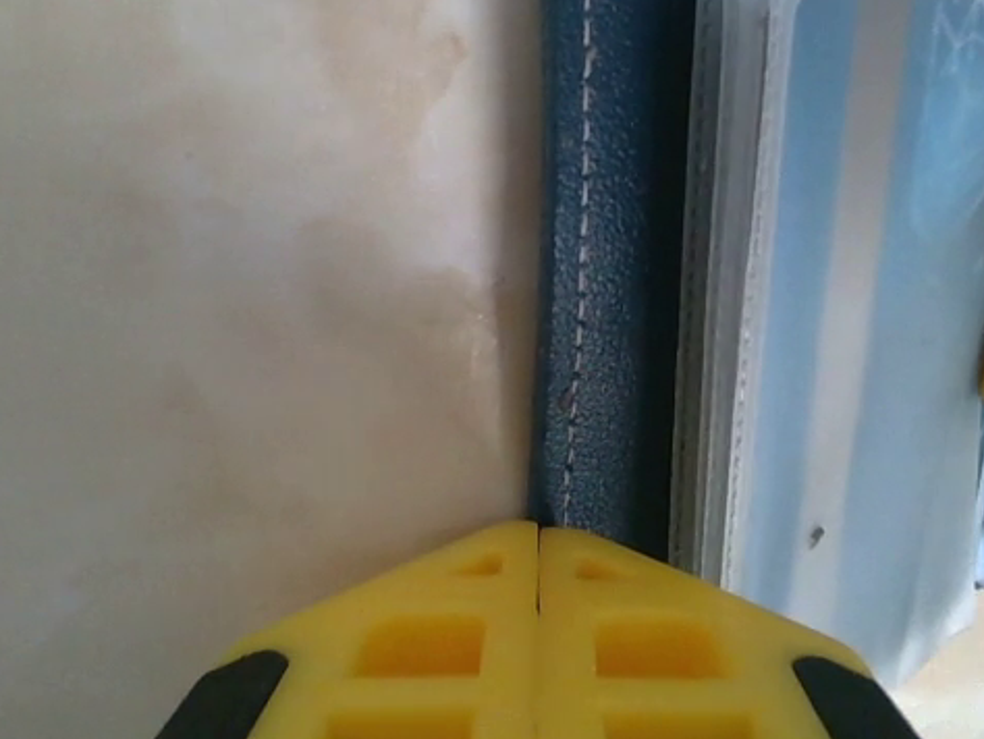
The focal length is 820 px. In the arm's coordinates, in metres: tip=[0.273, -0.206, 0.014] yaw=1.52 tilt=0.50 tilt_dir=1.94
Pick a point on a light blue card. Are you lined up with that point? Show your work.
Light blue card: pixel (910, 243)
Spot straight below the gripper: (528, 555)
Gap right in the image ≈ 0.039 m
Gap up in the image ≈ 0.037 m
Image right, in the arm's axes = (cos(yaw), sin(yaw)) = (cos(1.52), sin(1.52)) = (0.051, 0.999)
Image up, in the arm's axes = (-sin(yaw), cos(yaw)) = (-0.999, 0.051)
Move = gap right × image right + gap up × image up = 0.039 × (0.051, 0.999) + 0.037 × (-0.999, 0.051) = (-0.035, 0.041) m
Target = tip + move = (0.273, -0.206) + (-0.035, 0.041) = (0.238, -0.165) m
Length of the move = √((-0.035)² + 0.041²) = 0.054 m
Lined up (within 0.02 m)? 0.054 ≥ 0.02, so no
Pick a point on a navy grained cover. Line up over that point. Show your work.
Navy grained cover: pixel (598, 181)
Spot straight below the gripper: (528, 555)
Gap right in the image ≈ 0.005 m
Gap up in the image ≈ 0.045 m
Image right, in the arm's axes = (cos(yaw), sin(yaw)) = (cos(1.52), sin(1.52)) = (0.051, 0.999)
Image up, in the arm's axes = (-sin(yaw), cos(yaw)) = (-0.999, 0.051)
Move = gap right × image right + gap up × image up = 0.005 × (0.051, 0.999) + 0.045 × (-0.999, 0.051) = (-0.045, 0.007) m
Target = tip + move = (0.273, -0.206) + (-0.045, 0.007) = (0.228, -0.199) m
Length of the move = √((-0.045)² + 0.007²) = 0.046 m
Lined up already (within 0.02 m)? 0.046 ≥ 0.02, so no
